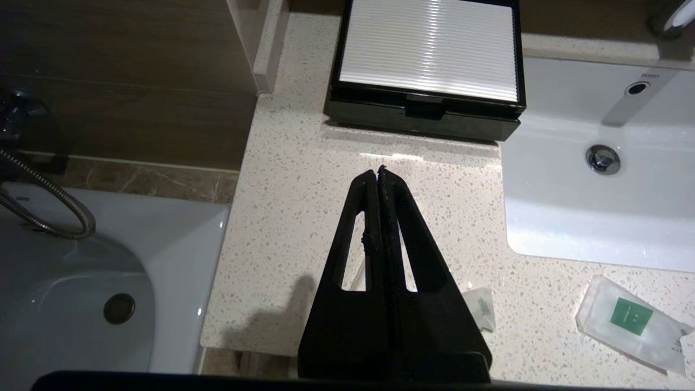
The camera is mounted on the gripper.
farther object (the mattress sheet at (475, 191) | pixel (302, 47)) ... Not in frame.
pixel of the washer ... Not in the image.
